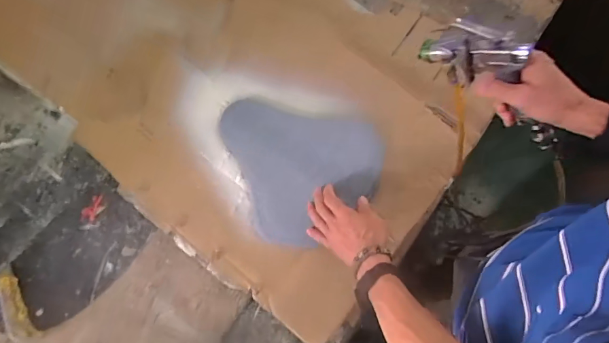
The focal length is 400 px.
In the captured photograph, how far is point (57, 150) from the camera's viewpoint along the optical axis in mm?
776

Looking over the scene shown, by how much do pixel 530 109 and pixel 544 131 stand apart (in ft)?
0.25

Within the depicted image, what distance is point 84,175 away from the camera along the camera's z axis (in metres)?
0.77

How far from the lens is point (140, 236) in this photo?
29.34 inches

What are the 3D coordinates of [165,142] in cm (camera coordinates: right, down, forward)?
(-26.8, -5.6, 77.7)

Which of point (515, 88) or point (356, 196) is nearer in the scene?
point (515, 88)

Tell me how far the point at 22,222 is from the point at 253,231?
1.406 ft

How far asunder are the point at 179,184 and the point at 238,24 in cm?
38.2

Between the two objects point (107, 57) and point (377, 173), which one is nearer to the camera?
point (377, 173)

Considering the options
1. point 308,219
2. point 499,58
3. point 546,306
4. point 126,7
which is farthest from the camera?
point 126,7

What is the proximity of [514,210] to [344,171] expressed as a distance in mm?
1084

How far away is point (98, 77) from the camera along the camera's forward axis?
0.82m

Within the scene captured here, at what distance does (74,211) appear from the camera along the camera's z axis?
0.76 meters

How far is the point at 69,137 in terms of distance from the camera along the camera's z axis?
0.78m

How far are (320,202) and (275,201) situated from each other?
0.10 meters

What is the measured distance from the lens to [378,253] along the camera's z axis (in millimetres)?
573

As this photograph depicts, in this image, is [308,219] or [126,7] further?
[126,7]

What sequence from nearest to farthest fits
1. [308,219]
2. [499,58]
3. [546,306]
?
[546,306] → [499,58] → [308,219]

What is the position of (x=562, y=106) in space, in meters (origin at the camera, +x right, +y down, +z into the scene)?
(0.299, -0.075, 0.467)

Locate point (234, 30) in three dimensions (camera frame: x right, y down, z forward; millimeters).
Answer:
(-153, -308, 883)

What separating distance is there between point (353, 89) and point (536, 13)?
0.48m

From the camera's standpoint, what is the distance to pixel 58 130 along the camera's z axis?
2.574 feet

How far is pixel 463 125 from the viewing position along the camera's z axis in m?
0.76
